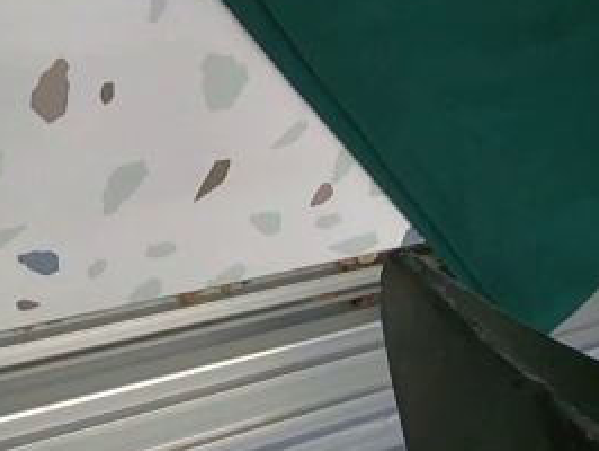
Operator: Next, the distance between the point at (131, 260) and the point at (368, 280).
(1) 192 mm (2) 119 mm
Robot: 2
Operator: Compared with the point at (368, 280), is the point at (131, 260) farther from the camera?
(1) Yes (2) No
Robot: 2
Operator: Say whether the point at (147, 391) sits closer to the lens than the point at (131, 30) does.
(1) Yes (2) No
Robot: 2
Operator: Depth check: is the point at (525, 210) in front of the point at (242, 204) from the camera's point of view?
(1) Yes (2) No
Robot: 2
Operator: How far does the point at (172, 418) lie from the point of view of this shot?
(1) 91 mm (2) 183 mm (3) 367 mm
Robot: 3
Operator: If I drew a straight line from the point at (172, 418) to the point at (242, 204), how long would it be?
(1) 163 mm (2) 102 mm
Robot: 2
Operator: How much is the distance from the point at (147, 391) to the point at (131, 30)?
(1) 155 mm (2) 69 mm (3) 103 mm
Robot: 1
